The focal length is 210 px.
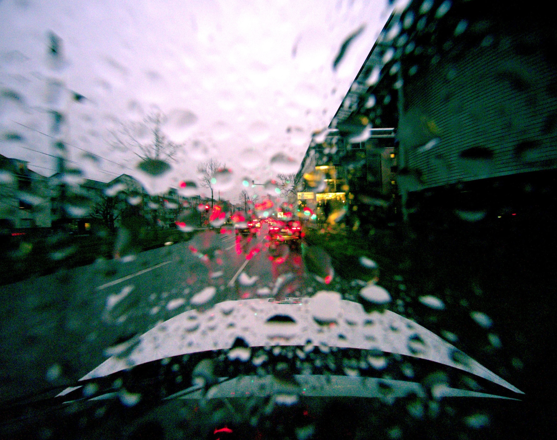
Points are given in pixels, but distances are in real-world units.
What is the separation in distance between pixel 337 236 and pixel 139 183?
7350cm

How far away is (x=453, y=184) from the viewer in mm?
17717

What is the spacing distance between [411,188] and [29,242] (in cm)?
3463

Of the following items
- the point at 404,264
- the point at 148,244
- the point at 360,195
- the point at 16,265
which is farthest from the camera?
the point at 360,195

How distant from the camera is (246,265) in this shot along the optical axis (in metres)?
7.03

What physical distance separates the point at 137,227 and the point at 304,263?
6817 centimetres

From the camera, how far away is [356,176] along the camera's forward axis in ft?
175

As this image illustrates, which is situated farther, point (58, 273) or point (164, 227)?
point (164, 227)

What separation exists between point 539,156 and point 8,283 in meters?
24.1

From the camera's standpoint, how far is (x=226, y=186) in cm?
2784

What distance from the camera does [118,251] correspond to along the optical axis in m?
9.69

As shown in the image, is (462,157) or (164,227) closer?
(462,157)

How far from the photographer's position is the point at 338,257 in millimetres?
7164

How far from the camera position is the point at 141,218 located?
218ft

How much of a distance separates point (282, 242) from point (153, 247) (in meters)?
7.31

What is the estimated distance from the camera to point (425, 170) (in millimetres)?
19414

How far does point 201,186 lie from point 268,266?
20.9m

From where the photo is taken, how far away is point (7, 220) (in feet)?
105

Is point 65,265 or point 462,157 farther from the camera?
point 462,157

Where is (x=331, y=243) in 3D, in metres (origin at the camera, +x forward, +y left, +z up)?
(10.24, -2.41, -1.19)

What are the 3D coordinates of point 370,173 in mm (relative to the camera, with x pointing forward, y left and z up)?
(46799, -19858, 10044)

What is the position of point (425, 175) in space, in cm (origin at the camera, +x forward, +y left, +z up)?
(1930, -1326, 394)

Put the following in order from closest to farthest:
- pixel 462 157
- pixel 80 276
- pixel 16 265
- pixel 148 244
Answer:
pixel 80 276
pixel 16 265
pixel 148 244
pixel 462 157
